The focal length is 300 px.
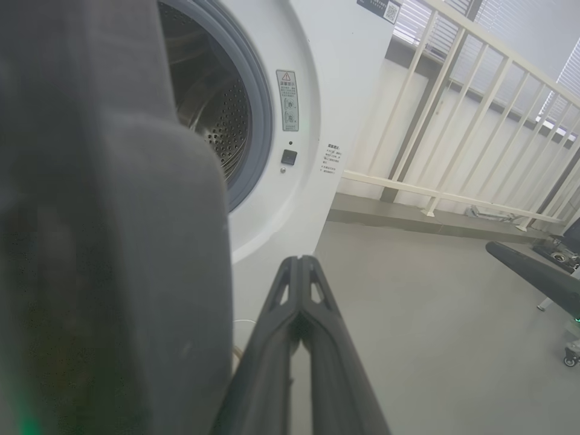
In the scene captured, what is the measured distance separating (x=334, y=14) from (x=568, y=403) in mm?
1099

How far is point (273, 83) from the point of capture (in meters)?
0.39

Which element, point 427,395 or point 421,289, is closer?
point 427,395

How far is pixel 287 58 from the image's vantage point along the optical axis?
37.2 centimetres

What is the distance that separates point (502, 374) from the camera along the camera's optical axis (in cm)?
78.2

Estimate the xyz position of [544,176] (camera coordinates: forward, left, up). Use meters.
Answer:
(1.524, -1.389, 0.225)

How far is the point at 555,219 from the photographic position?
1.72m

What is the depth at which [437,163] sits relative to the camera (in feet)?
4.56

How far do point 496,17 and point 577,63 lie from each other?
63.3cm

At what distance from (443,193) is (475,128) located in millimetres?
335

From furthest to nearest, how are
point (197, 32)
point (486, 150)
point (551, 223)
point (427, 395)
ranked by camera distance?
point (551, 223)
point (486, 150)
point (427, 395)
point (197, 32)

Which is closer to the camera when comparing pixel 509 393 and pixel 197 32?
pixel 197 32

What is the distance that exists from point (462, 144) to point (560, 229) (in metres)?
1.11

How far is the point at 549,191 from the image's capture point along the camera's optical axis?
1.61m

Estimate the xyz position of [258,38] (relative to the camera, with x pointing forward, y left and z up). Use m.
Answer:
(0.351, 0.038, 0.212)

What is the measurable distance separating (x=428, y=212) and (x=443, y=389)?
97.7 cm

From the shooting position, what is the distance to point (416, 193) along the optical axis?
151.9cm

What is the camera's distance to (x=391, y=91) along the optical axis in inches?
48.63

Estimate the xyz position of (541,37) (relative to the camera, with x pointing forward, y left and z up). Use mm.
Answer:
(1253, -1162, 839)

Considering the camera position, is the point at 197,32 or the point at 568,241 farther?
the point at 568,241

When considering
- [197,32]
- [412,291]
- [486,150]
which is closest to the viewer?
[197,32]

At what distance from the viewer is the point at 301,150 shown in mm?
447

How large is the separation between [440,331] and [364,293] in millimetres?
247
